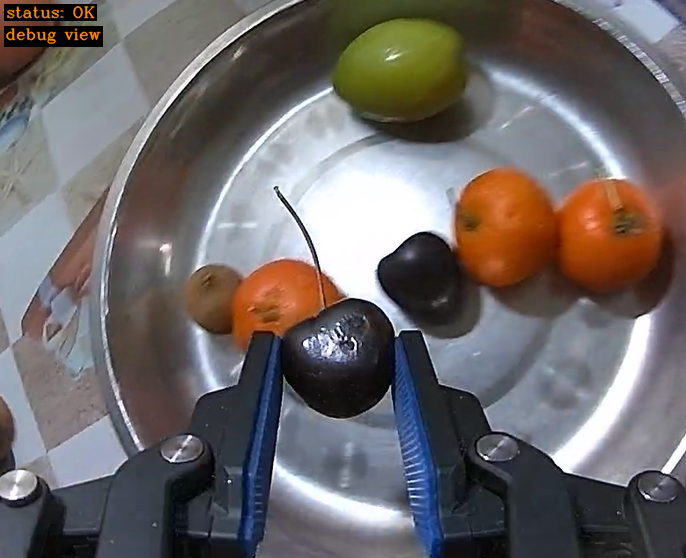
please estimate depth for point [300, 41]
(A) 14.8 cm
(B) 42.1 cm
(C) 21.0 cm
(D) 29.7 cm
C

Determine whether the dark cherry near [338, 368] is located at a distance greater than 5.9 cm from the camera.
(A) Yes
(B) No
A

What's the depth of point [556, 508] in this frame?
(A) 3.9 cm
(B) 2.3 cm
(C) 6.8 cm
C

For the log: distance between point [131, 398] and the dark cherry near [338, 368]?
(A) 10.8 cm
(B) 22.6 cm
A

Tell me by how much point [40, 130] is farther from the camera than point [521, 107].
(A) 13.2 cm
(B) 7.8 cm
B

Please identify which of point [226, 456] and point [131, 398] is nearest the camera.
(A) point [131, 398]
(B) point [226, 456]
B

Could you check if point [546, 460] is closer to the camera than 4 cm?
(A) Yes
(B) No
B

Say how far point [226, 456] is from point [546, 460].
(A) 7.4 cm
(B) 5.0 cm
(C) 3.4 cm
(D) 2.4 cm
B

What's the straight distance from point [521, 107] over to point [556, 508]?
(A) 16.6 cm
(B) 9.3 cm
A

